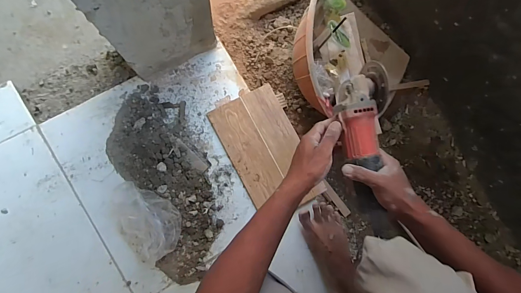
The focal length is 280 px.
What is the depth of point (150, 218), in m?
0.62
